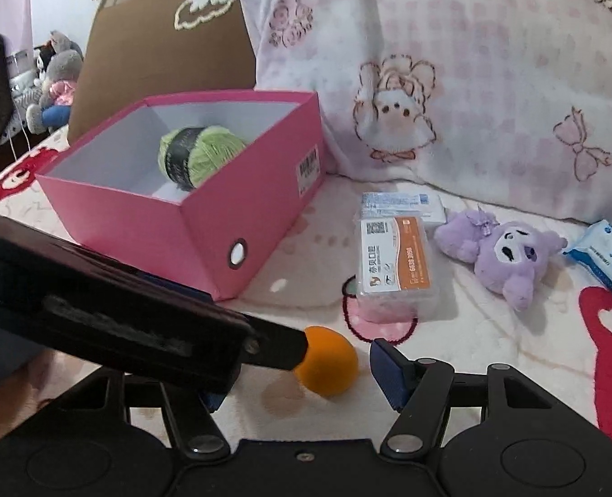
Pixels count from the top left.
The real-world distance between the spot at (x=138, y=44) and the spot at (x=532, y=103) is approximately 686 millimeters.
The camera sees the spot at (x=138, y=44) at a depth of 536 millimeters.
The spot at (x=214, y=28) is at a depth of 459 millimeters.
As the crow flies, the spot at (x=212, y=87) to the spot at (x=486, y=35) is 427 millimeters.
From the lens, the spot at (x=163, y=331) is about 75 millimeters away.
